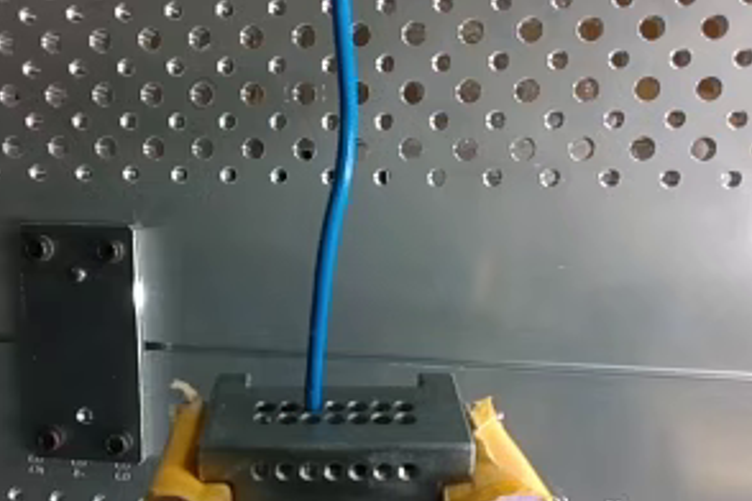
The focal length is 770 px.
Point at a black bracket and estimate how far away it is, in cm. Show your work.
Pixel: (83, 341)
Endpoints: (78, 226), (78, 458)
Size in pixels = 458 - 226 = 232 px
Actual size ≈ 9.8 cm
Distance = focal length * actual size / size in pixels = 770 * 9.8 / 232 = 32.5 cm
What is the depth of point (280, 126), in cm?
29.3
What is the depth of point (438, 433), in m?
0.126
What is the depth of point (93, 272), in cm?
31.1
